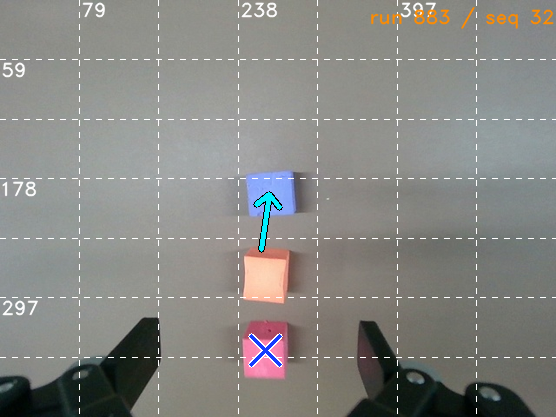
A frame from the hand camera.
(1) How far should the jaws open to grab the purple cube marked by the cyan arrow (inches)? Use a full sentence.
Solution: In reality, the purple cube marked by the cyan arrow is 2.7 inches wide.
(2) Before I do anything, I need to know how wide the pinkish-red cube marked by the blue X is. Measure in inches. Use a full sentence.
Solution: The true width of the pinkish-red cube marked by the blue X is 2.6 inches.
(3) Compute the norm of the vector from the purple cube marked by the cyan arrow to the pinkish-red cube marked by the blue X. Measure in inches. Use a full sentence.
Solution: The actual distance between the purple cube marked by the cyan arrow and the pinkish-red cube marked by the blue X is close to 8.9 inches.
